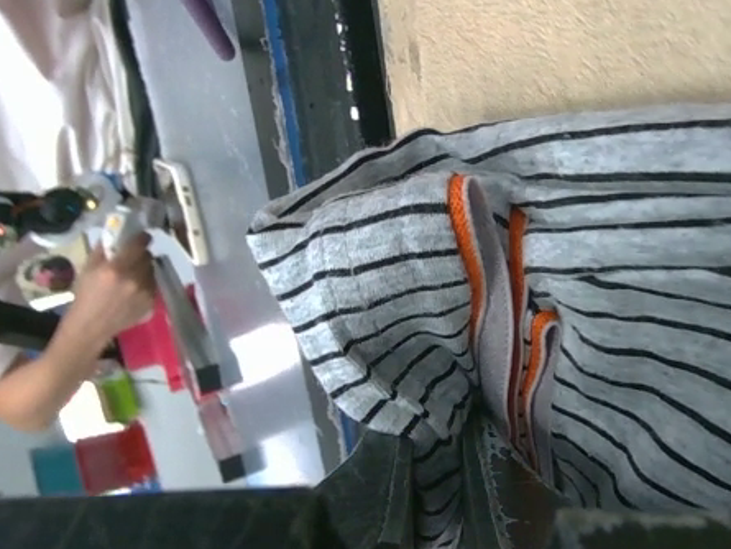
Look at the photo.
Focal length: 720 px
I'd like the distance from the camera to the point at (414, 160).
13.9 centimetres

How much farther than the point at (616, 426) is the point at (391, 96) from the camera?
7.5 centimetres

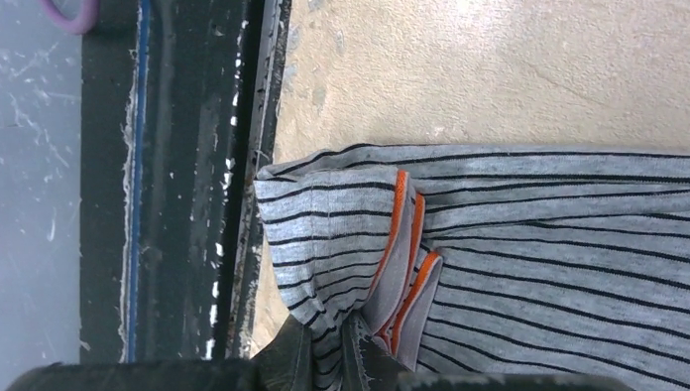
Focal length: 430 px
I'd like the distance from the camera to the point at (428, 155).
13.6 centimetres

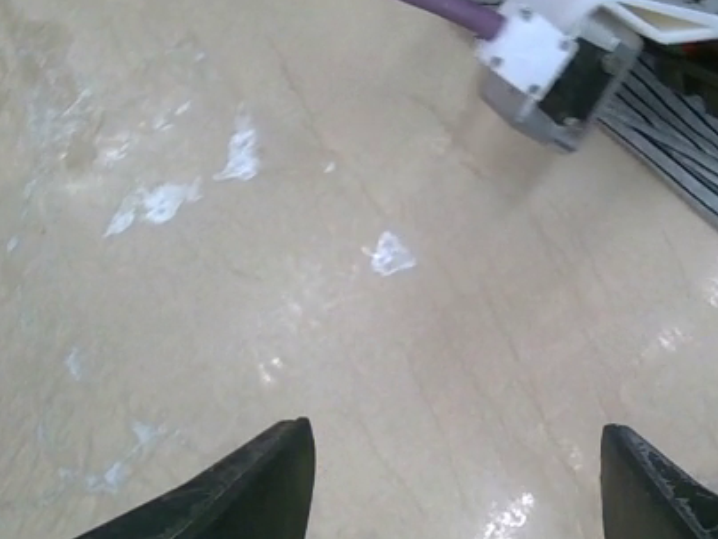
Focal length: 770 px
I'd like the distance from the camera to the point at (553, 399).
30.7 centimetres

